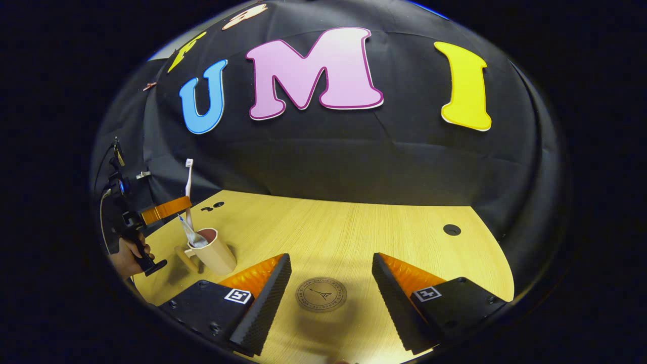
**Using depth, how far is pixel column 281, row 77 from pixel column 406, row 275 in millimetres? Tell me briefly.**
Just about 492 millimeters.

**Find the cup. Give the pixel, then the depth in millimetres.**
column 213, row 250, 238 millimeters

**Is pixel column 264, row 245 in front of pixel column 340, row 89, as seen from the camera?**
No.

